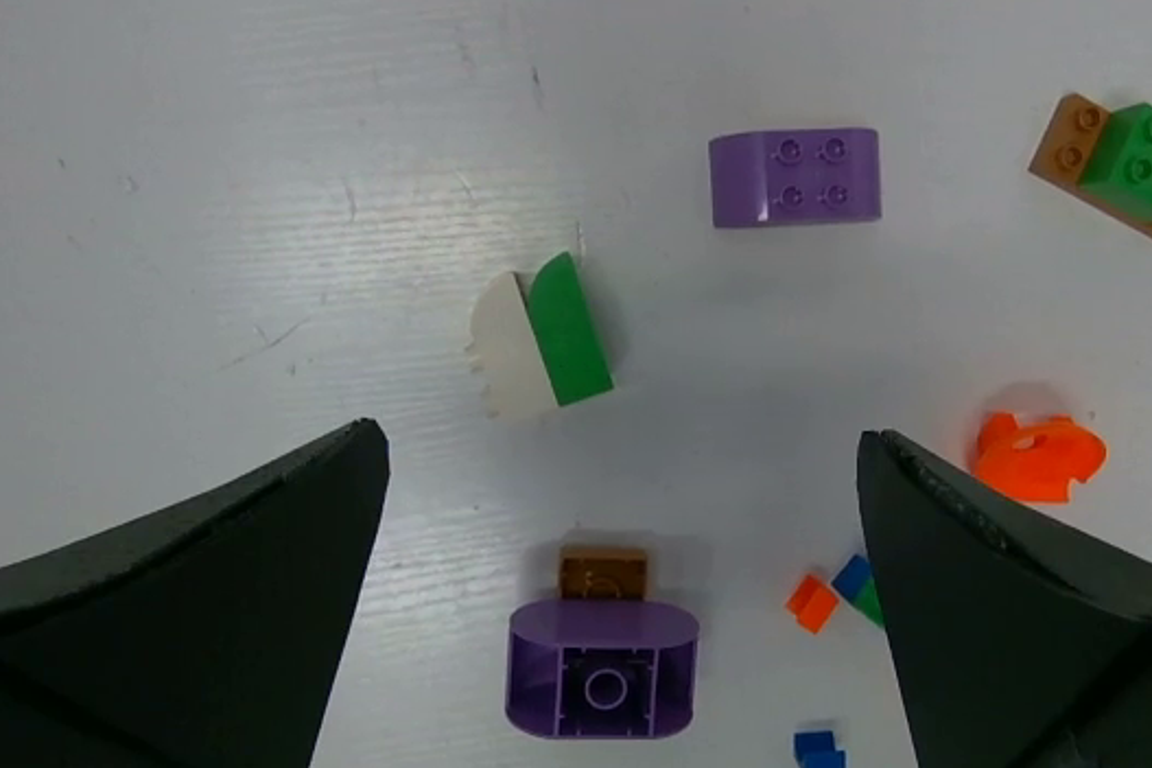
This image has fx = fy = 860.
> With the purple brick near (770, 176) as reference, answer right or left: where is the green brick near (1144, 169) in the image?
right
> With the gripper fingers opening to 2 inches, is the purple brick near (770, 176) narrow enough to fit between them?
yep
